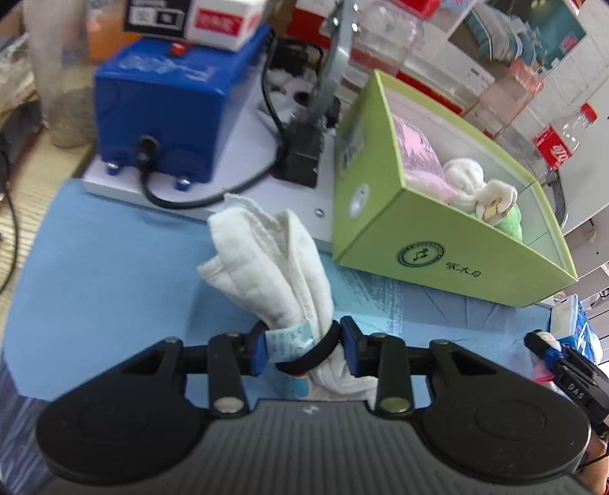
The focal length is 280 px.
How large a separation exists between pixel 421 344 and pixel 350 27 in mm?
283

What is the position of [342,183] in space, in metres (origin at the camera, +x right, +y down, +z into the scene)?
(0.023, -0.057, 0.224)

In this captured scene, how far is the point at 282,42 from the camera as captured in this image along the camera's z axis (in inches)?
11.83

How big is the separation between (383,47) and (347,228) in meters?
0.198

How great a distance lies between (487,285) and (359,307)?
0.125 meters

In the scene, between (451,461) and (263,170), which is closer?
(451,461)

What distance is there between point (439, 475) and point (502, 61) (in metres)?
0.501

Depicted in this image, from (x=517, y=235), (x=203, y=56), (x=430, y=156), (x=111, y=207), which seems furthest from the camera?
(x=517, y=235)

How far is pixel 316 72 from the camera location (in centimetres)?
31.2

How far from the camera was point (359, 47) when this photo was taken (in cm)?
22.7

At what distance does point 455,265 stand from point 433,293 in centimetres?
6.2

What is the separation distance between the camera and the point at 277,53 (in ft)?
0.946

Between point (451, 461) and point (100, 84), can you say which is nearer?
point (451, 461)

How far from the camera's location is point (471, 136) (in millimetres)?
252

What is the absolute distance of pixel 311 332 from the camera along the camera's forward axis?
0.440 ft

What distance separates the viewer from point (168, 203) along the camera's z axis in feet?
0.551

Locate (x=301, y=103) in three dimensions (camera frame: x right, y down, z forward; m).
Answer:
(-0.013, -0.167, 0.285)

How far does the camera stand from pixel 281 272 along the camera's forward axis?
0.446 feet

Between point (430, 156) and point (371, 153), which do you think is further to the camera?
point (430, 156)

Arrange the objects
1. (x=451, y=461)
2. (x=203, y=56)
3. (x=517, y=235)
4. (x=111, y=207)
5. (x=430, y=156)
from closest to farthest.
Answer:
(x=451, y=461) < (x=203, y=56) < (x=111, y=207) < (x=430, y=156) < (x=517, y=235)

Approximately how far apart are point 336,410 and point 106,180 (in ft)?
0.683

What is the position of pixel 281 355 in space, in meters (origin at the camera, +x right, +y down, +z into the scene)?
(-0.015, 0.049, 0.129)

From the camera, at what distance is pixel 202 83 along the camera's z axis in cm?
13.0
